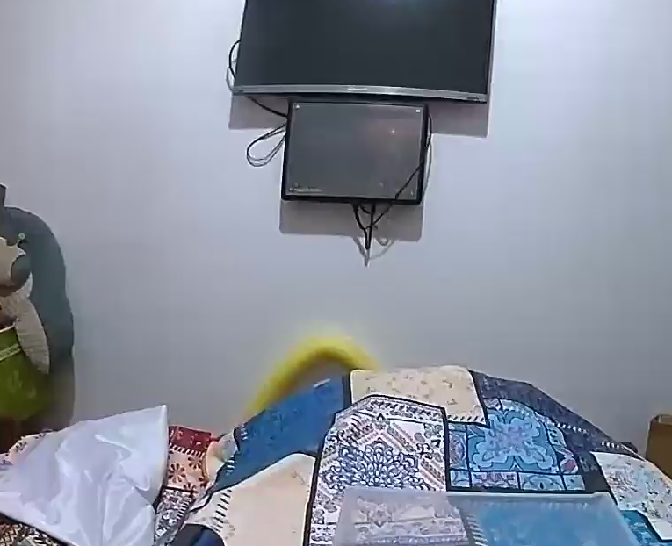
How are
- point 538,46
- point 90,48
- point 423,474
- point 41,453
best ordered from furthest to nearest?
point 90,48
point 538,46
point 41,453
point 423,474

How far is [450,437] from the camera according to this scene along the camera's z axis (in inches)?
27.90

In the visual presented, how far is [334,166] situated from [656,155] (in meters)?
0.995

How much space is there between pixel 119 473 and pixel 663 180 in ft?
5.514

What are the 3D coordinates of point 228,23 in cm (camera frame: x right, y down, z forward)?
(-36.9, -79.5, 157.1)

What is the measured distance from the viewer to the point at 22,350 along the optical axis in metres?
1.481

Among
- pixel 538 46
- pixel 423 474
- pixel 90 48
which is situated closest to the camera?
pixel 423 474

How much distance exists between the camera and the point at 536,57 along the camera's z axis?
148.1cm

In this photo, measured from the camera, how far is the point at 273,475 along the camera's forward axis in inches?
24.67

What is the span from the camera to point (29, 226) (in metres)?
1.611

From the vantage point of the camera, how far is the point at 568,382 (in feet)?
5.137

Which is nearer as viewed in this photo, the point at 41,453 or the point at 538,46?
the point at 41,453

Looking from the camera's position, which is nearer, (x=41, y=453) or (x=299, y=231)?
(x=41, y=453)

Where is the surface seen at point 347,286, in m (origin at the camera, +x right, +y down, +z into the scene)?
(0.034, 0.040, 1.604)

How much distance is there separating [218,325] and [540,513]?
127.6cm

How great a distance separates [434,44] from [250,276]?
0.860 meters

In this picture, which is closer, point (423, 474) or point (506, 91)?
point (423, 474)

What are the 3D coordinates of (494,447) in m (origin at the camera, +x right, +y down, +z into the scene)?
(0.217, 0.241, 0.699)

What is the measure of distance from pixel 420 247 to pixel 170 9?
114.9 centimetres

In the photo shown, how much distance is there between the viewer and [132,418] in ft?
3.416

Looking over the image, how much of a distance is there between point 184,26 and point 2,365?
45.32 inches

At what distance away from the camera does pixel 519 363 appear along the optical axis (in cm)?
157.4

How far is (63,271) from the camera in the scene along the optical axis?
1650mm
